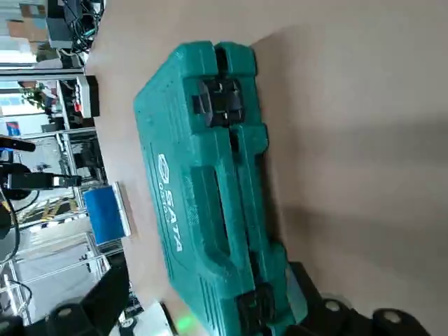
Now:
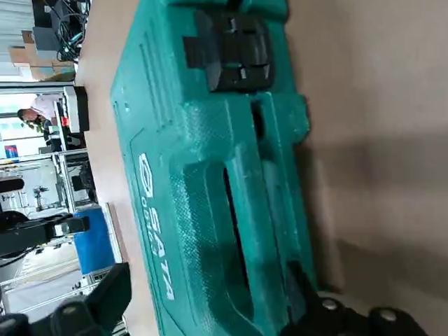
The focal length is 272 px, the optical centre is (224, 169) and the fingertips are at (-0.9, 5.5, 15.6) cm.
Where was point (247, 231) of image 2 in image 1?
[226, 205]
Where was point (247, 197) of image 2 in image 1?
[226, 186]
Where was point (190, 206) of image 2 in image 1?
[193, 190]
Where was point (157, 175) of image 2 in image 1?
[172, 169]
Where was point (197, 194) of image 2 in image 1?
[198, 183]
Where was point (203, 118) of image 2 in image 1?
[202, 143]
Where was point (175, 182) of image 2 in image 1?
[185, 175]
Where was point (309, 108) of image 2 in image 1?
[268, 132]
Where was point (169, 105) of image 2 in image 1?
[182, 132]
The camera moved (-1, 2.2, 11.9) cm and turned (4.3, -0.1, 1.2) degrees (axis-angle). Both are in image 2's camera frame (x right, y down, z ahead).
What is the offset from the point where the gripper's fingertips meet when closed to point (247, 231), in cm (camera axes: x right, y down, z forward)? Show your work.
Same point in image 1: (226, 205)
Lens distortion: small
Without the rotation = (226, 205) rotated by (-4.3, 0.1, -1.2) degrees = (227, 226)
Parallax in x = 227 - 247 = -20 px
Pixels from centre = 227 - 224 = 3 px
Depth = (focal length * move right - pixels from centre * move ahead) / parallax = (272 * (-1) - 3 * 11.9) / (-20) = (-272 - 35.7) / (-20) = -307.7 / (-20) = 15.4 cm
Right of the camera = (x - centre x) * depth / focal length = (247 - 224) * 15.4 / 272 = 1.3 cm
Down from the camera = (y - centre y) * depth / focal length = (231 - 169) * 15.4 / 272 = 3.5 cm
Offset = (right, down, depth) - fingertips = (1.3, 3.5, 15.4) - (-0.9, 5.5, 15.6) = (2.2, -2.0, -0.2) cm
Between the fingers? no
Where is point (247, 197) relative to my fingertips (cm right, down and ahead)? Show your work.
Same point in image 1: (226, 186)
Lens distortion: small
Without the rotation = (226, 186) rotated by (-4.3, 0.1, -1.2) degrees = (227, 207)
Parallax in x = 227 - 247 = -20 px
Pixels from centre = 227 - 224 = 3 px
Depth = (focal length * move right - pixels from centre * move ahead) / parallax = (272 * (-1) - 3 * 11.9) / (-20) = (-272 - 35.7) / (-20) = -307.7 / (-20) = 15.4 cm
Right of the camera = (x - centre x) * depth / focal length = (247 - 224) * 15.4 / 272 = 1.3 cm
Down from the camera = (y - centre y) * depth / focal length = (197 - 169) * 15.4 / 272 = 1.6 cm
Offset = (right, down, depth) - fingertips = (1.3, 1.6, 15.4) - (-0.9, 5.5, 15.6) = (2.2, -3.9, -0.2) cm
Between the fingers? no
